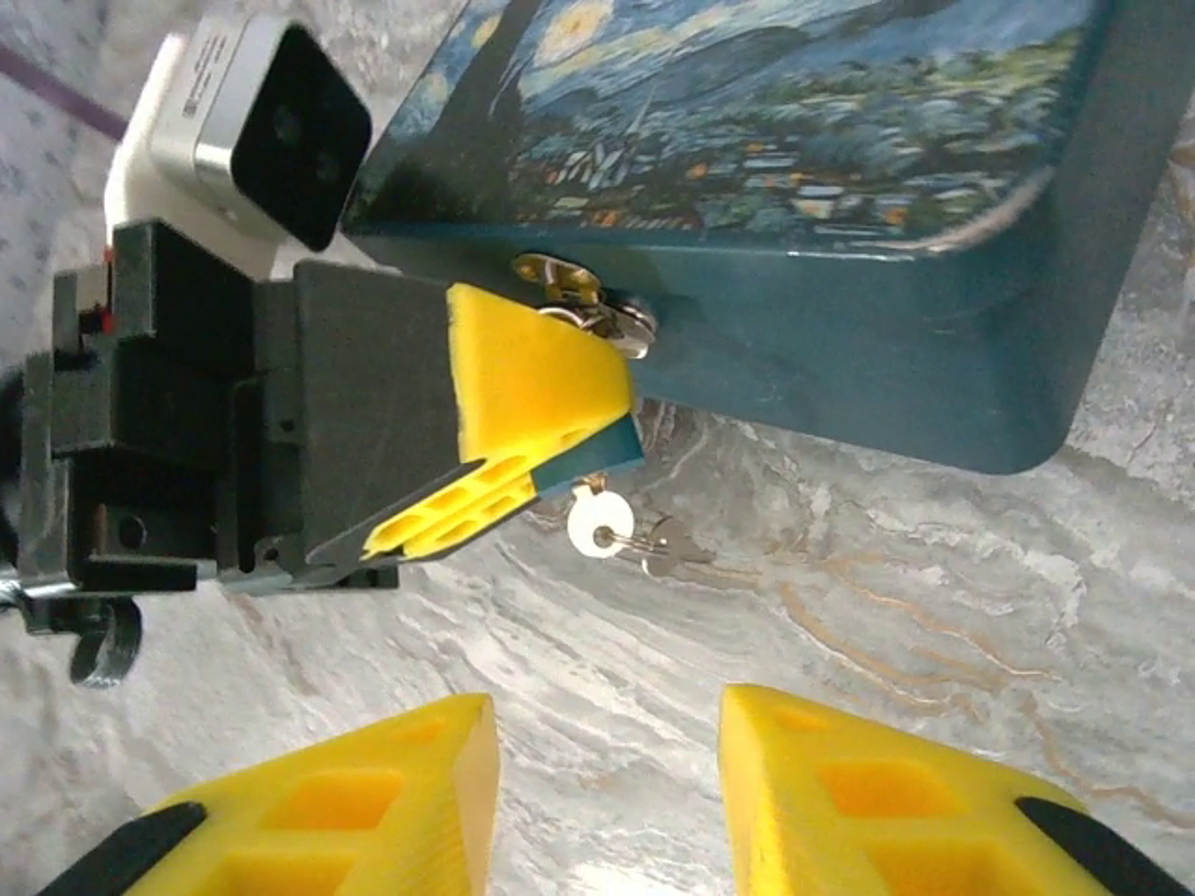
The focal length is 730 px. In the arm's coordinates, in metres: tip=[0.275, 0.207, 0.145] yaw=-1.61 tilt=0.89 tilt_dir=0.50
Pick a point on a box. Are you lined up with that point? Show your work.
Box: at (872, 206)
Where the gripper would land if lowered straight down: (860, 686)
Gap right in the picture ≈ 0.037 m
Gap up in the picture ≈ 0.072 m
Picture right, in the arm's axes = (cos(yaw), sin(yaw)) = (cos(-1.61), sin(-1.61)) = (-0.039, -0.999)
Picture up, in the arm's axes = (-sin(yaw), cos(yaw)) = (0.999, -0.039)
Move = gap right × picture right + gap up × picture up = 0.037 × (-0.039, -0.999) + 0.072 × (0.999, -0.039) = (0.070, -0.040) m
Goal = tip + move = (0.275, 0.207) + (0.070, -0.040) = (0.345, 0.167) m
Distance to move = √(0.070² + (-0.040)²) = 0.081 m
Lined up (within 0.02 m)? 0.081 ≥ 0.02, so no
